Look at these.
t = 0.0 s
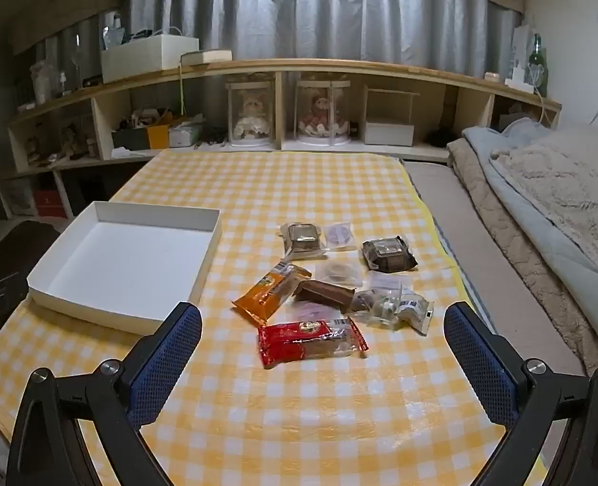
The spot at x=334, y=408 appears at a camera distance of 11.4 in.
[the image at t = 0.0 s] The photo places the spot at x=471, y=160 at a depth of 27.3 in.
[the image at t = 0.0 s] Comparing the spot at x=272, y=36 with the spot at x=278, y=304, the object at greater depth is the spot at x=272, y=36.
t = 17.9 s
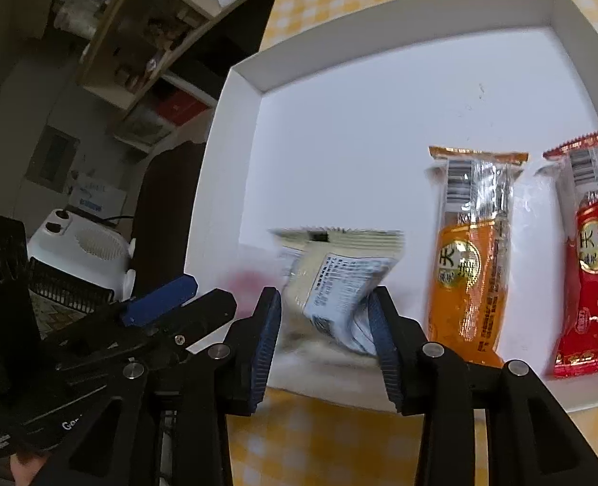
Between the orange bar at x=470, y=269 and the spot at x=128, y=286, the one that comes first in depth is the orange bar at x=470, y=269.
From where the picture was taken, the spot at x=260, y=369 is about 3.3 in away.
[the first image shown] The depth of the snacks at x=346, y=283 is 18.2 in.
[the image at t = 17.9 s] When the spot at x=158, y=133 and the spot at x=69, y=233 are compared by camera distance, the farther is the spot at x=158, y=133.
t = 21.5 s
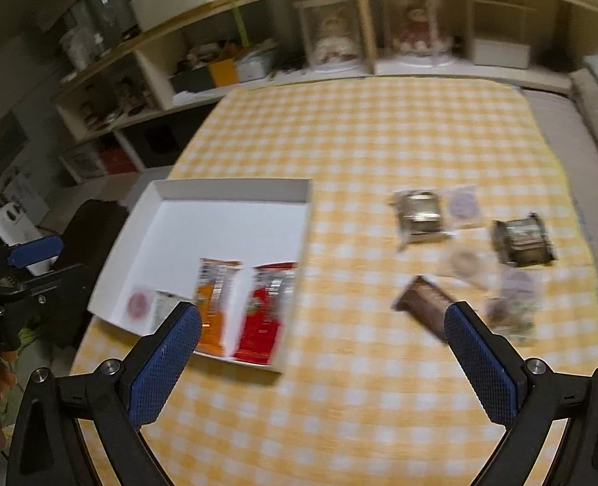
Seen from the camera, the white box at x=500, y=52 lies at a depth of 20.0 in.
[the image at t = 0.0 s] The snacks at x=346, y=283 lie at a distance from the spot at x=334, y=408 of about 8.5 in.
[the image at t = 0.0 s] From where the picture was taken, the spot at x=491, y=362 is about 2.7 in away.
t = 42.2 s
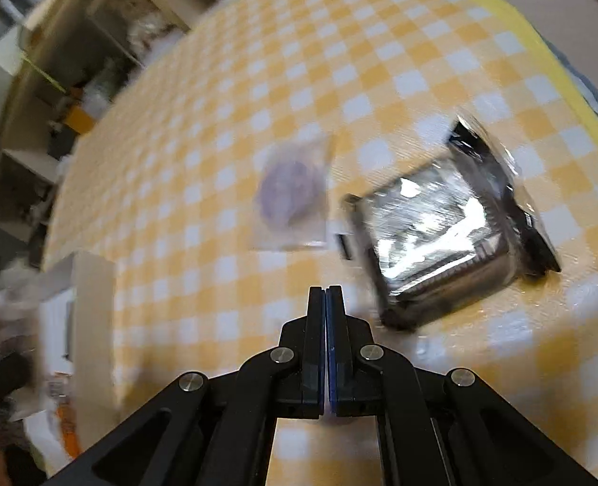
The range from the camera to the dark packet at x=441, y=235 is 4.1 in.
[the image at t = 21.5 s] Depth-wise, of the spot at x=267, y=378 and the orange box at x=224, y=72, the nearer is the spot at x=267, y=378.
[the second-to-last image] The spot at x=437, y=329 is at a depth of 12.0 in.
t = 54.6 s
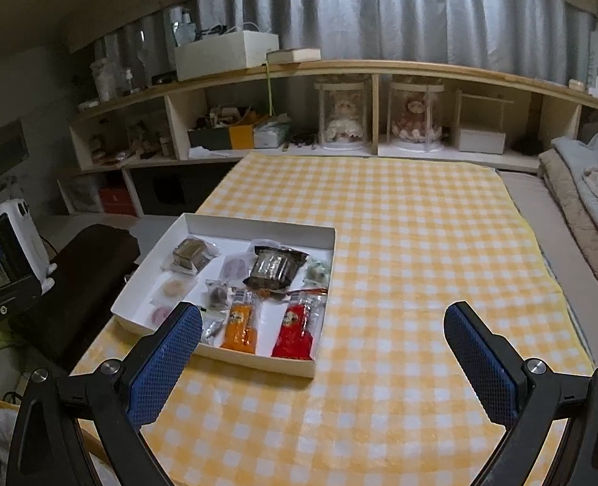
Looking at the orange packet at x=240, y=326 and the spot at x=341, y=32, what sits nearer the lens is the orange packet at x=240, y=326.
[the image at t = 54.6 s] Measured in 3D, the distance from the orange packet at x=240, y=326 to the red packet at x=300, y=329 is 3.2 in.
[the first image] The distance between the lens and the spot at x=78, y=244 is 19.1 in.
